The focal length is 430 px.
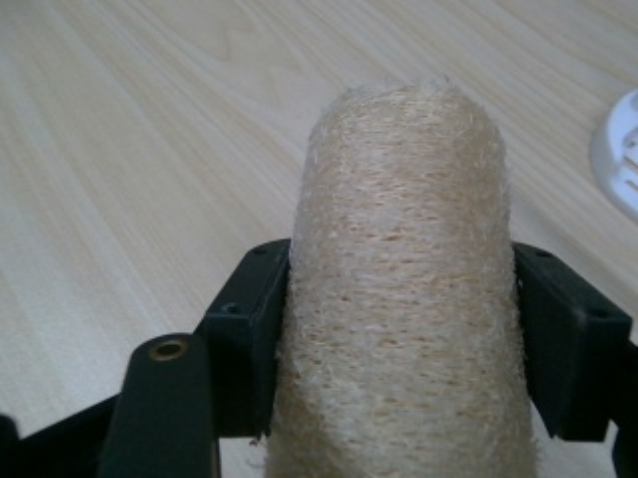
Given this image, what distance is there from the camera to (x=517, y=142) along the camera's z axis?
0.184m

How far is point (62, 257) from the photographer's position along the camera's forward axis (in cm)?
17.8

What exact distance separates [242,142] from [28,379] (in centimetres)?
12.0

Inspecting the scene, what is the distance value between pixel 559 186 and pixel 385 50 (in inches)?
4.17

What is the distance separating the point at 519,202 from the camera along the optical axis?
171 mm

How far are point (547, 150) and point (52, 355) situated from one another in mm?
211

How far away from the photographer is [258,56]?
217 millimetres

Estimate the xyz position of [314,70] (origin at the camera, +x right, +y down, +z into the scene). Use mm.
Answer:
(-2, -82, 211)

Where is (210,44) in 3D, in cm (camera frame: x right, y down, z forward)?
(-5.4, -9.9, 22.3)

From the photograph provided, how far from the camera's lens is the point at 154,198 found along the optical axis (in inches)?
7.33

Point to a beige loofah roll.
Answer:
(399, 299)

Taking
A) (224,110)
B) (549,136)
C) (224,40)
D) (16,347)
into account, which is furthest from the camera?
(224,40)

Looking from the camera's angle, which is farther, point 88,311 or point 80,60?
point 80,60

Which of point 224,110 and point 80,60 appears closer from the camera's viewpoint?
point 224,110

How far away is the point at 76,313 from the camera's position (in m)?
0.167

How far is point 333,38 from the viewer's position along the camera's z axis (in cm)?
21.9

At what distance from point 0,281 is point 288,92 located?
141mm

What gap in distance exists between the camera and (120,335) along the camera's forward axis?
0.531 feet
